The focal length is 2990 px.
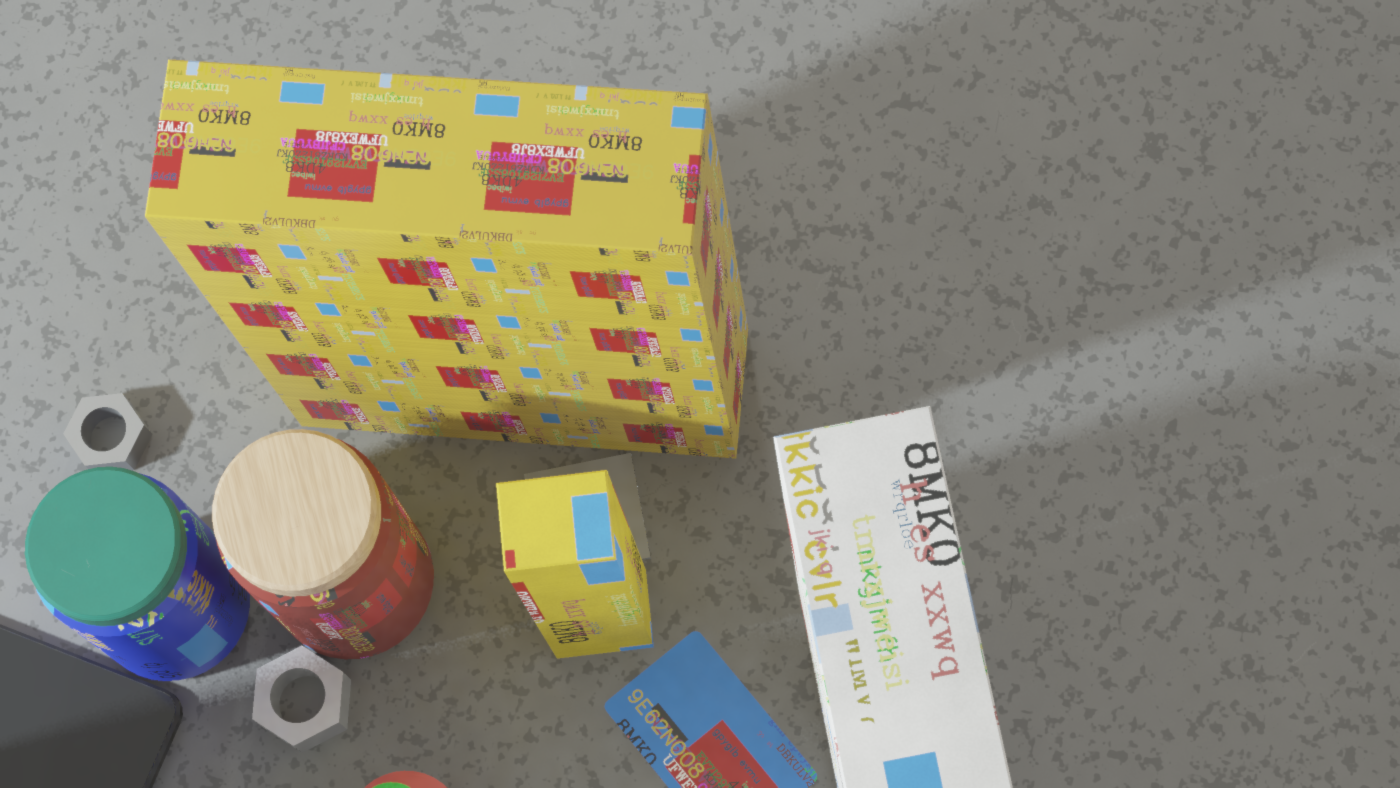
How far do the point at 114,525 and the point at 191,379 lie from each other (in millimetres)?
163

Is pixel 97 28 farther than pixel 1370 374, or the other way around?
pixel 97 28

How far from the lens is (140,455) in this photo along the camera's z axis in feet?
4.474

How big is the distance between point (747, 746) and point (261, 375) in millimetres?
282

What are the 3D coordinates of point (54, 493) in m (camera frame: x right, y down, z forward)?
(-0.265, 0.041, 1.228)

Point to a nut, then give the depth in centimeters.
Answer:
(273, 689), 131.6 centimeters

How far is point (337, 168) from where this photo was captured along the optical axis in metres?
1.081

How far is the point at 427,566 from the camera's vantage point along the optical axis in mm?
1318

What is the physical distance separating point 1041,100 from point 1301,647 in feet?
0.914

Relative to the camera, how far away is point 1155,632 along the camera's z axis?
1.313 metres

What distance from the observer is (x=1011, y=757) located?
1.302 meters

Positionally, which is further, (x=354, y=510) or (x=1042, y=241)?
(x=1042, y=241)

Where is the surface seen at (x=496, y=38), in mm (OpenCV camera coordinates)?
(-96, -168, 1410)

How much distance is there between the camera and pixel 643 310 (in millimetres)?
1137

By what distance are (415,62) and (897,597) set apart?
49.3 centimetres

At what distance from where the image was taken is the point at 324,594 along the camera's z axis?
3.983 ft

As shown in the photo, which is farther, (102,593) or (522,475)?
(522,475)

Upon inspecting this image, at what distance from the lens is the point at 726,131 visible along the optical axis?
4.558 feet
